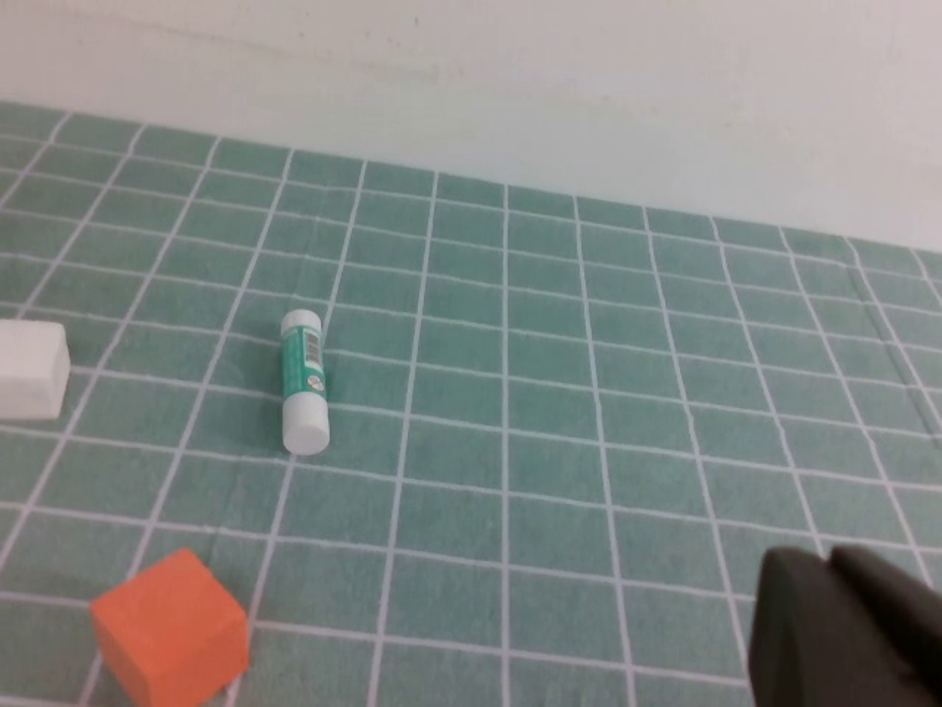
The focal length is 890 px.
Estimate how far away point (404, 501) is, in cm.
40.0
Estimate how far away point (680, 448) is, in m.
0.459
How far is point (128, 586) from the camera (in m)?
0.302
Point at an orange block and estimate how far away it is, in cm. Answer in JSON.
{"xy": [171, 632], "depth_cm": 29.2}
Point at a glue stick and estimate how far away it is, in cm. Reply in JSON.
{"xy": [305, 427], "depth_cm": 40.0}
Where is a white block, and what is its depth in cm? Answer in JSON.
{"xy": [34, 352], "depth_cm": 39.1}
